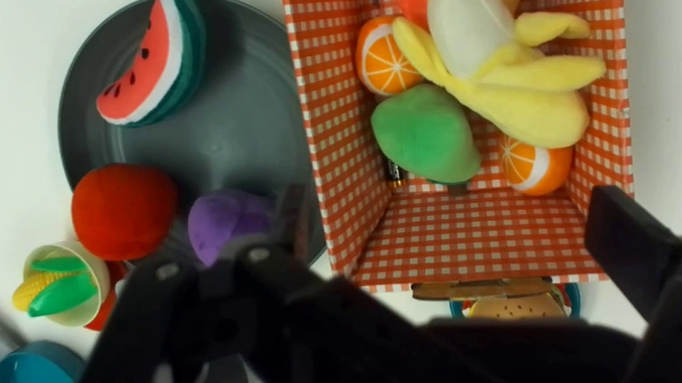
**Between the yellow banana and the checkered box, which is further from where the shot was taken?**
the checkered box

**Please work out how wide the green fruit is.**
about 0.058 meters

**Need depth of the green fruit from the camera.**
about 0.333 meters

